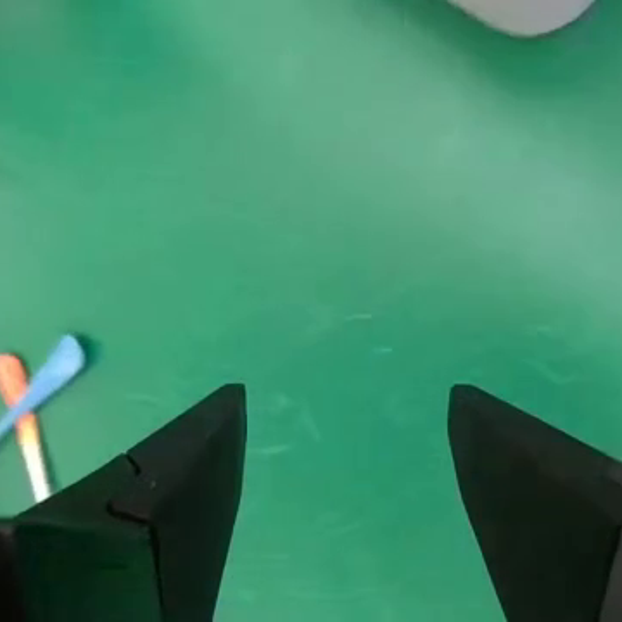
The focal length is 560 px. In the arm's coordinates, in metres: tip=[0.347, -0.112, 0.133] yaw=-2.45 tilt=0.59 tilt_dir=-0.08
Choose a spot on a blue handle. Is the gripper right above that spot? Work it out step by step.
Blue handle: at (64, 363)
Spot straight below the gripper: (464, 371)
Offset right in the image: about -0.215 m
Offset up in the image: about -0.001 m
Image right, in the arm's axes = (cos(yaw), sin(yaw)) = (cos(-2.45), sin(-2.45)) = (-0.770, -0.638)
Image up, in the arm's axes = (-sin(yaw), cos(yaw)) = (0.638, -0.770)
Move = offset right * image right + offset up * image up = -0.215 * (-0.770, -0.638) + (-0.001) * (0.638, -0.770) = (0.165, 0.138) m
Target = tip + move = (0.347, -0.112) + (0.165, 0.138) = (0.512, 0.026) m
Length of the move = sqrt(0.165^2 + 0.138^2) = 0.215 m
Lined up (within 0.02 m)? 0.215 >= 0.02, so no
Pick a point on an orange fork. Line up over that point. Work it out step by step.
Orange fork: at (9, 374)
Spot straight below the gripper: (464, 371)
Offset right in the image: about -0.256 m
Offset up in the image: about -0.008 m
Image right, in the arm's axes = (cos(yaw), sin(yaw)) = (cos(-2.45), sin(-2.45)) = (-0.770, -0.638)
Image up, in the arm's axes = (-sin(yaw), cos(yaw)) = (0.638, -0.770)
Move = offset right * image right + offset up * image up = -0.256 * (-0.770, -0.638) + (-0.008) * (0.638, -0.770) = (0.192, 0.169) m
Target = tip + move = (0.347, -0.112) + (0.192, 0.169) = (0.539, 0.057) m
Length of the move = sqrt(0.192^2 + 0.169^2) = 0.256 m
Lined up before the move (within 0.02 m)? 0.256 >= 0.02, so no
